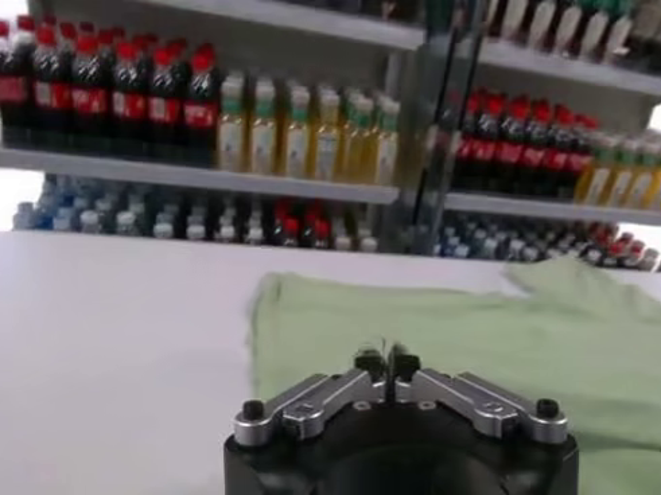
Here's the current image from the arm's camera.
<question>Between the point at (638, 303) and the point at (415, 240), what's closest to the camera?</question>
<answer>The point at (638, 303).</answer>
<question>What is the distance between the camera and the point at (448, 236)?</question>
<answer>Approximately 129.1 cm.</answer>
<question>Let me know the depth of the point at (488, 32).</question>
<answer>Approximately 102.6 cm.</answer>
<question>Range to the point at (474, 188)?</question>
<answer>Approximately 115.0 cm.</answer>
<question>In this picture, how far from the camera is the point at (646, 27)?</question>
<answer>Approximately 105.7 cm.</answer>
